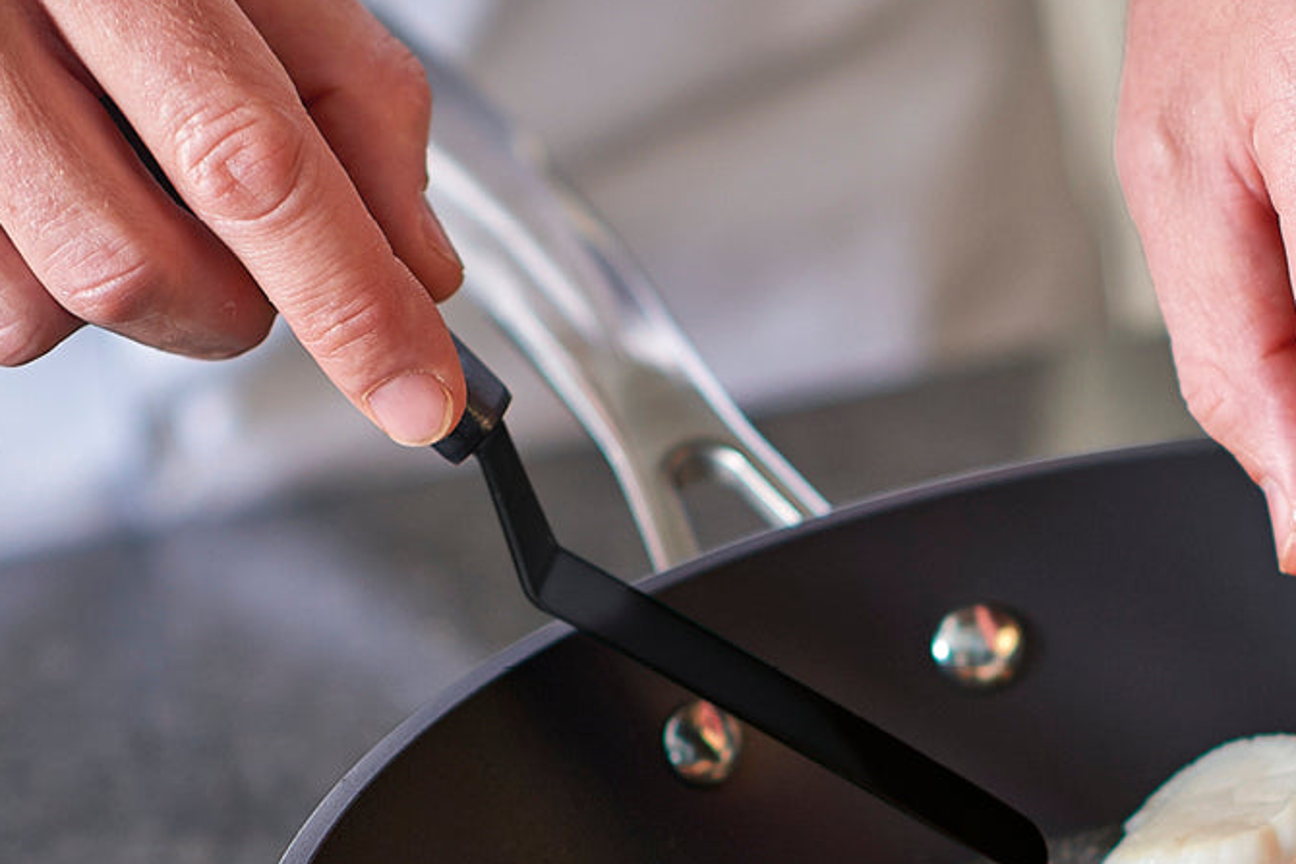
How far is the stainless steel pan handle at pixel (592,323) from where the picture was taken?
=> 62 centimetres.
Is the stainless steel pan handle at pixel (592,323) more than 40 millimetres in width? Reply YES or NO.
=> NO.
